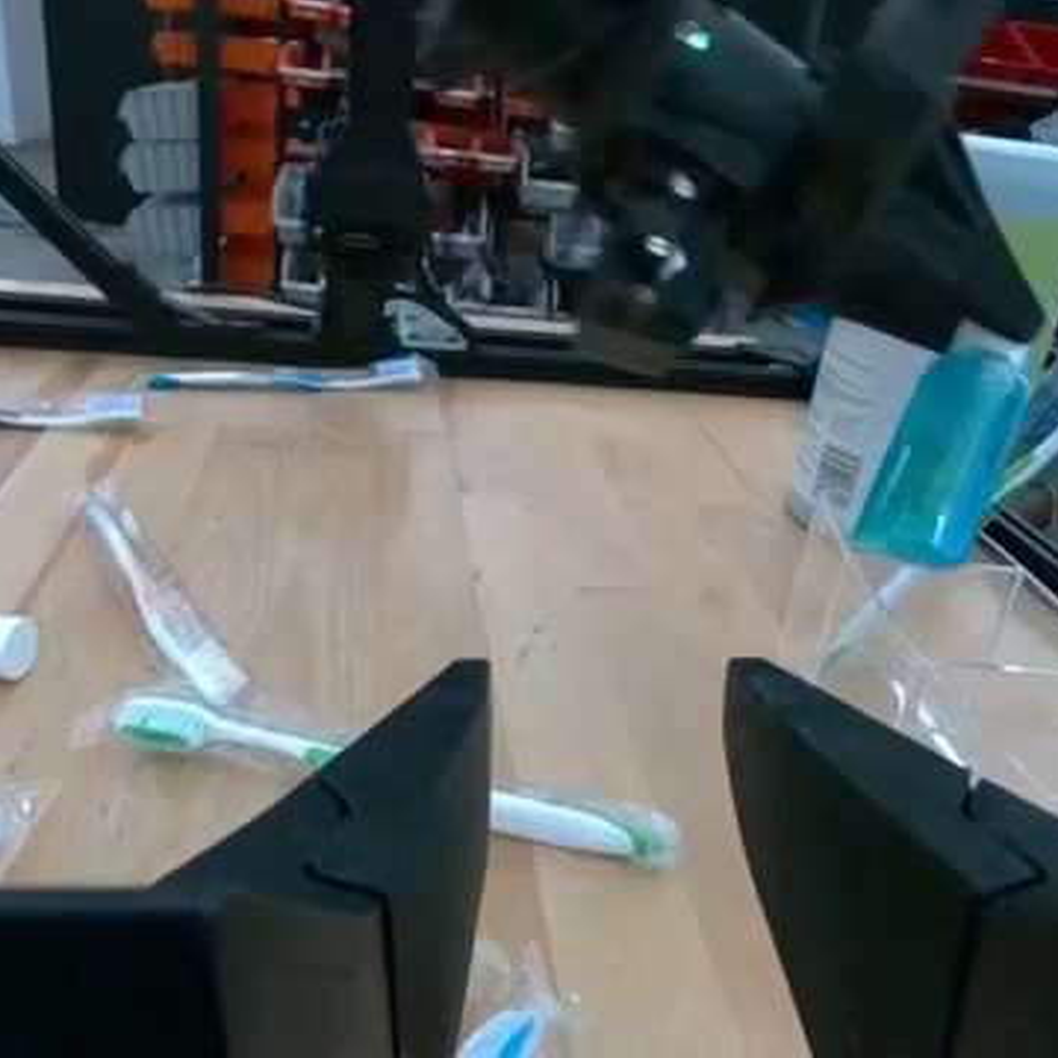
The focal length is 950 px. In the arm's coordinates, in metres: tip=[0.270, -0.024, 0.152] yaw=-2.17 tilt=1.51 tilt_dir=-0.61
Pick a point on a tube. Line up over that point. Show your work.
Tube: pixel (935, 455)
Spot straight below the gripper: below the image
Gap right in the image ≈ 0.129 m
Gap up in the image ≈ 0.196 m
Image right, in the arm's axes = (cos(yaw), sin(yaw)) = (cos(-2.17), sin(-2.17)) = (-0.564, -0.826)
Image up, in the arm's axes = (-sin(yaw), cos(yaw)) = (0.826, -0.564)
Move = gap right × image right + gap up × image up = 0.129 × (-0.564, -0.826) + 0.196 × (0.826, -0.564) = (0.089, -0.217) m
Goal = tip + move = (0.270, -0.024) + (0.089, -0.217) = (0.359, -0.241) m
Distance to move = √(0.089² + (-0.217)²) = 0.235 m
Lined up already (within 0.02 m)? 0.235 ≥ 0.02, so no
